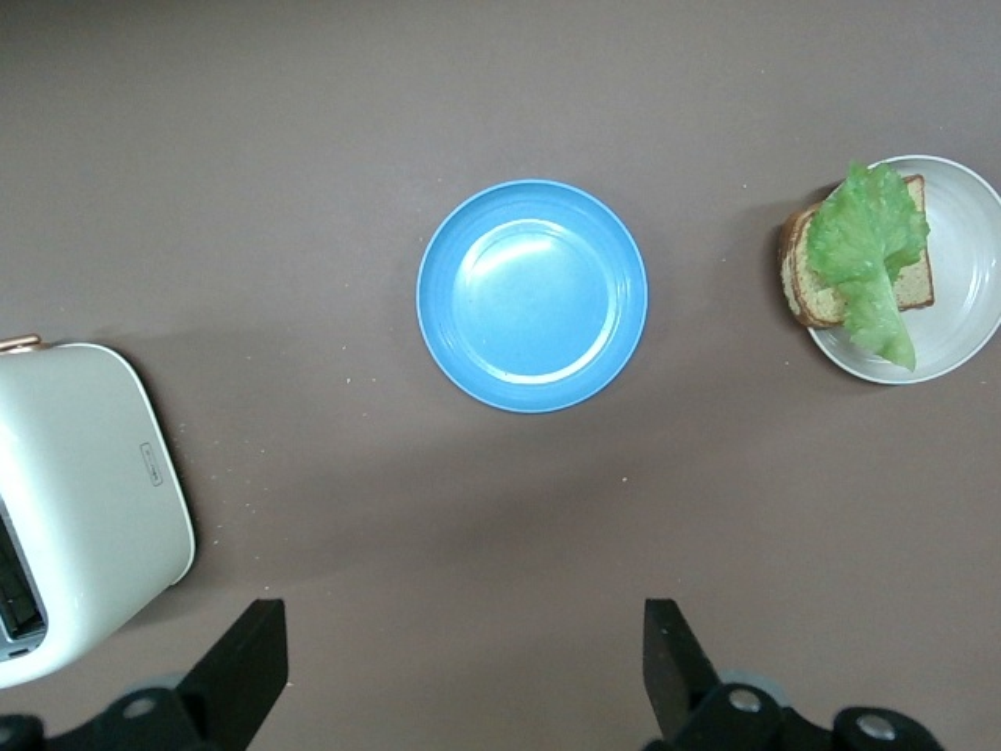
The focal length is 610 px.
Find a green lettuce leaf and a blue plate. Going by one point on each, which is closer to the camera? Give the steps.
Green lettuce leaf: pixel (867, 233), depth ~ 48.0 cm
Blue plate: pixel (534, 277), depth ~ 53.1 cm
Compare the depths: 48.0 < 53.1
Answer: green lettuce leaf
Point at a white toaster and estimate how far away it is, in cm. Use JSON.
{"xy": [96, 531], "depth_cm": 42.7}
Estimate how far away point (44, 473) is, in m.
0.399
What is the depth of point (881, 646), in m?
0.594
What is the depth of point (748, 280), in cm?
54.6
